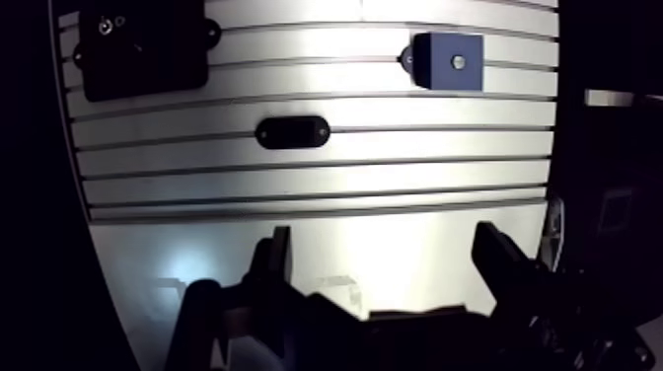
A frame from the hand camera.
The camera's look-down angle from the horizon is 72 degrees.
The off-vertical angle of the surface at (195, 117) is 90 degrees.
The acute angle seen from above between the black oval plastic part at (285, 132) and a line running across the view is 0 degrees.
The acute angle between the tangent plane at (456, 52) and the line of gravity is 88 degrees.
